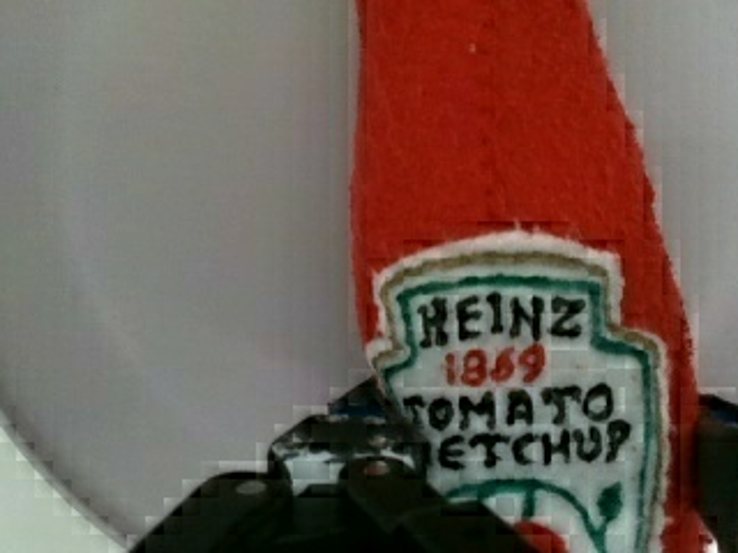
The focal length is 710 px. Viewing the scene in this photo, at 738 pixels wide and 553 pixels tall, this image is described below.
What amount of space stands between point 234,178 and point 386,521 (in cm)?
10.4

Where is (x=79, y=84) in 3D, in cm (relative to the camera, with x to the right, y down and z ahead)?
(-6.7, -4.5, 16.7)

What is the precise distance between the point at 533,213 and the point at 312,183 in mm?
62

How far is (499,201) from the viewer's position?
132 mm

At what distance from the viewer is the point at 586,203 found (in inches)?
5.29

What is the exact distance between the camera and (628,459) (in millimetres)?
135

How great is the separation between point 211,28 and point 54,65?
0.120 feet

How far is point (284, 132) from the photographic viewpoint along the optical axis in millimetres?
172

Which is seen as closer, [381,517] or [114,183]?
[381,517]

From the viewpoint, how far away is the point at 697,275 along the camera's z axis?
0.178m

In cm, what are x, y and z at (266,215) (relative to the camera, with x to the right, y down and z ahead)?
(-2.5, -1.5, 17.5)

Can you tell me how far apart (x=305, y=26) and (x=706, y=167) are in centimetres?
10.5

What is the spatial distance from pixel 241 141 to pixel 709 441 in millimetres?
121

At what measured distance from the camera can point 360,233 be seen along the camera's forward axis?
0.137 m

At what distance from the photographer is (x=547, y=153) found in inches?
5.28

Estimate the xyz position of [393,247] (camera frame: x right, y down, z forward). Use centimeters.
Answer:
(0.5, -0.5, 13.4)

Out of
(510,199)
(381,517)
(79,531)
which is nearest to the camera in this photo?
(381,517)

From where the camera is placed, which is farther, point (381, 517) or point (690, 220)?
point (690, 220)

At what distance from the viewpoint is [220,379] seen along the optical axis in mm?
180

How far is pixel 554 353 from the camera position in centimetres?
13.4

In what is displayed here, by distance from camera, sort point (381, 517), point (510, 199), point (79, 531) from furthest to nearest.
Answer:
point (79, 531), point (510, 199), point (381, 517)

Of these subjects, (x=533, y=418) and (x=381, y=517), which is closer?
(x=381, y=517)

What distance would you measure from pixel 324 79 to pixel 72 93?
0.192 feet
